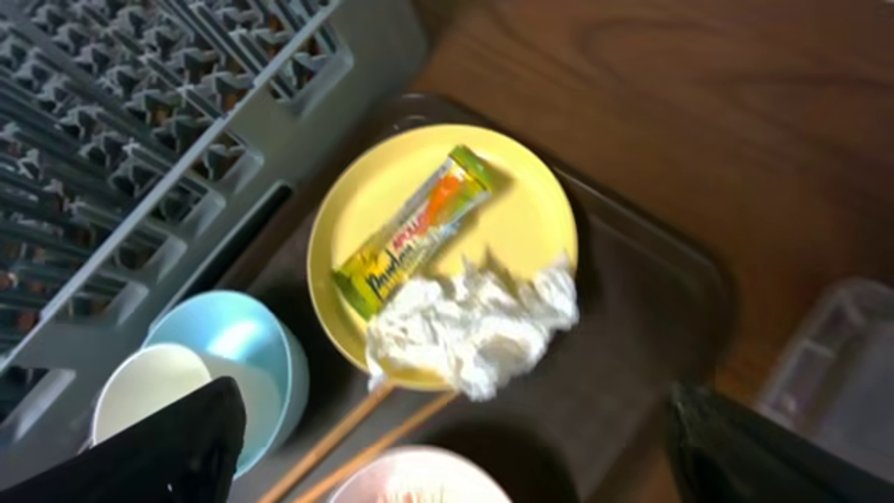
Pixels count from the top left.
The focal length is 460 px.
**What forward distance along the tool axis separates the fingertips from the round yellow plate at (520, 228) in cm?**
21.4 cm forward.

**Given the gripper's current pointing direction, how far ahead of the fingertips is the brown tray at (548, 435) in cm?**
Something like 13.2 cm.

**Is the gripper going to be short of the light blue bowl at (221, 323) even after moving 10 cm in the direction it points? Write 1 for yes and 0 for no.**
1

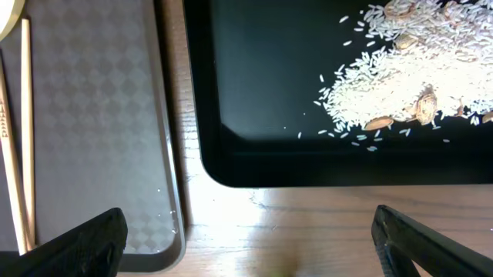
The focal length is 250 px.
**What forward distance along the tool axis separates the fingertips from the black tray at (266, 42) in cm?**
13.0 cm forward.

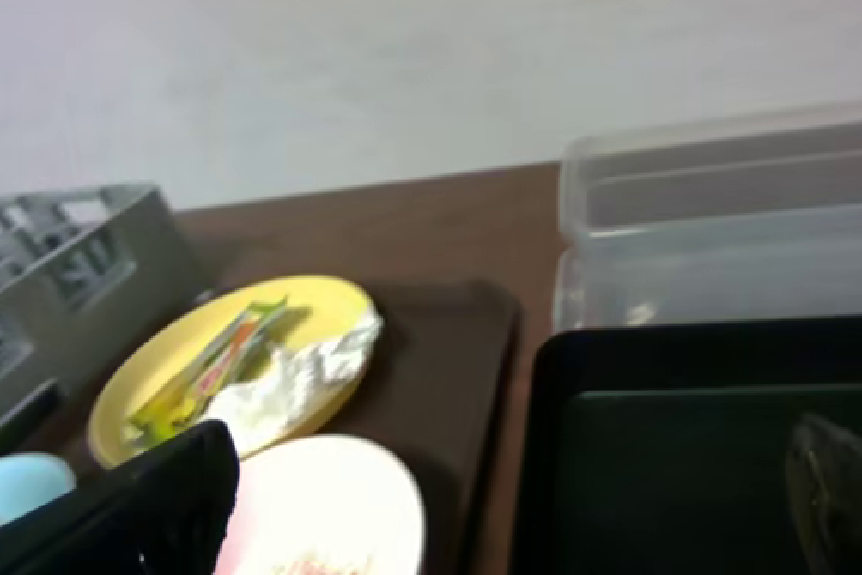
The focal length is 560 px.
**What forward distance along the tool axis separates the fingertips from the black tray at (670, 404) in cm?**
17.4 cm forward.

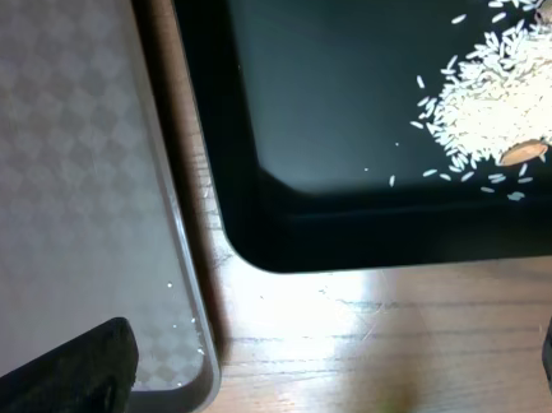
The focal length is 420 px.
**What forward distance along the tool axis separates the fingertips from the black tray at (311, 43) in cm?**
13.0 cm forward.

